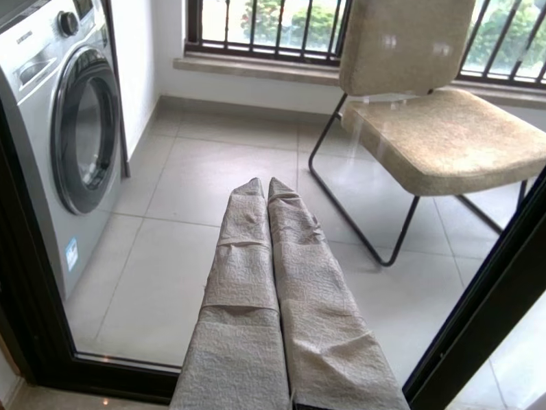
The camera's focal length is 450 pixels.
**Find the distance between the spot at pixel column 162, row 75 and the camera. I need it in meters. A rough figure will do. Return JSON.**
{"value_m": 2.1}

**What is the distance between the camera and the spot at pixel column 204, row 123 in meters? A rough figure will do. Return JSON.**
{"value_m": 2.2}

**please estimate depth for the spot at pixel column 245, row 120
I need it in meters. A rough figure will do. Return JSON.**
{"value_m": 2.2}

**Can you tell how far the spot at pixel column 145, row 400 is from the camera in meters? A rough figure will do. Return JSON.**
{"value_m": 1.1}

